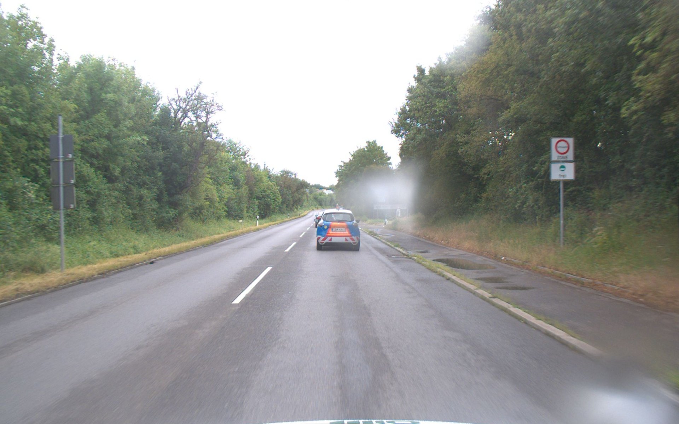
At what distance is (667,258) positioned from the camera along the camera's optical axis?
33.1 feet

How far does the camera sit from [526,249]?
15.8 m

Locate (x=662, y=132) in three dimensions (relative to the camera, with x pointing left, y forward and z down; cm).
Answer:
(-728, 1308, -166)

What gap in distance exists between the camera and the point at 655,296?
30.0ft

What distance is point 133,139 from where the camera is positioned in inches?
1075

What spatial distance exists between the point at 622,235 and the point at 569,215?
13.4 feet

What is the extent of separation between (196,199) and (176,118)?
219 inches

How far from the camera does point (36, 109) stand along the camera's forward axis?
19.5m

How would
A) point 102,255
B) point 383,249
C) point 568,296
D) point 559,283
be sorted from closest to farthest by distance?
point 568,296
point 559,283
point 102,255
point 383,249

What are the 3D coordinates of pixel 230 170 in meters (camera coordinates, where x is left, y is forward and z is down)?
(13.02, 64.77, -4.13)

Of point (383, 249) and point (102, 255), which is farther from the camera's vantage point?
point (383, 249)

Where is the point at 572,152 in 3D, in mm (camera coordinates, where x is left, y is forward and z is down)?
(-6894, 17331, -1631)

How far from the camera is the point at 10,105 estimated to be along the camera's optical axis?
63.9 feet

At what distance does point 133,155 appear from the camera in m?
27.5

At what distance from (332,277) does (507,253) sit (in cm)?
646

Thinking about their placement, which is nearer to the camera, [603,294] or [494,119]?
[603,294]

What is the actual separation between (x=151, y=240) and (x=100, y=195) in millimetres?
2973

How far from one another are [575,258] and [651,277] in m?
3.06

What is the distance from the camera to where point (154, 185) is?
1291 inches

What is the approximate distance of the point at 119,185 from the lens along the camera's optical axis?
2827cm

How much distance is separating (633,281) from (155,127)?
30.7m

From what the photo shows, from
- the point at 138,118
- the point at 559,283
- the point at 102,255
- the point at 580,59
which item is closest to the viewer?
the point at 559,283

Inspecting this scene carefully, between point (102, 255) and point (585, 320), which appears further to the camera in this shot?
point (102, 255)
